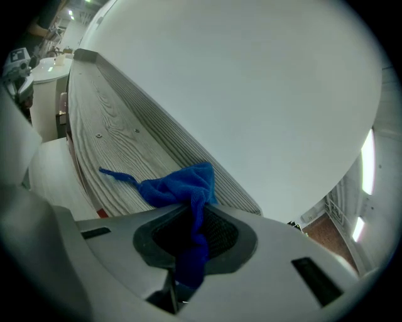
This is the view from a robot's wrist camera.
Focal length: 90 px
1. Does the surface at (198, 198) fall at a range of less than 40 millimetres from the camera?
no
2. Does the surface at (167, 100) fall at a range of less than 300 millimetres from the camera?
yes
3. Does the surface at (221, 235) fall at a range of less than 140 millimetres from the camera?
yes
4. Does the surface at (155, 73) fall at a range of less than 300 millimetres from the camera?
yes
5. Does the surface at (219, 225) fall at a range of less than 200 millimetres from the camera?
yes
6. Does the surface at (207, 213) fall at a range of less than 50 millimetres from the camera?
no
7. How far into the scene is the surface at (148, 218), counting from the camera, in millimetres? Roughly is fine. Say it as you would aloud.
sixty-three millimetres
